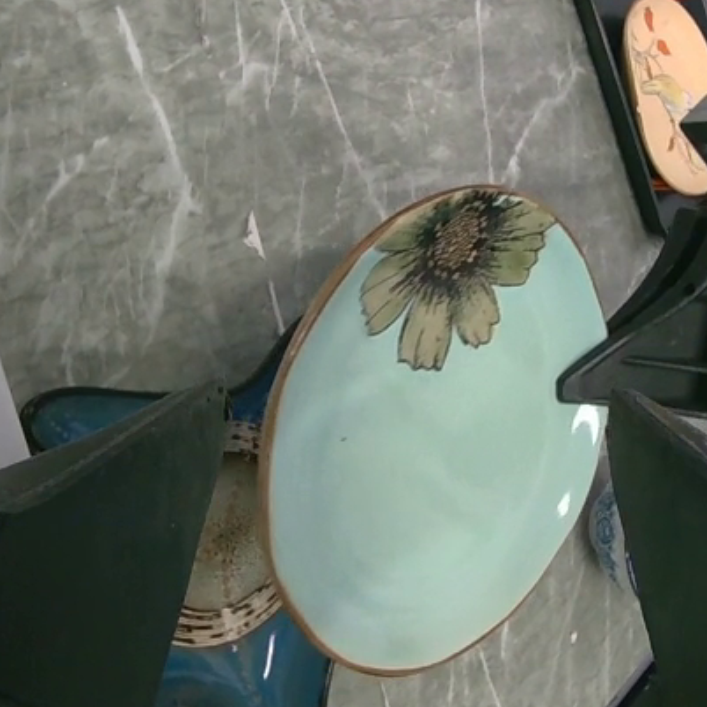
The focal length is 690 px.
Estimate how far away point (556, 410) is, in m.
0.34
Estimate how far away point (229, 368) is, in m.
0.35
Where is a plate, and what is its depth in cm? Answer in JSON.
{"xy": [428, 468], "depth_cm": 28.4}
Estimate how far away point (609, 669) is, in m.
0.56
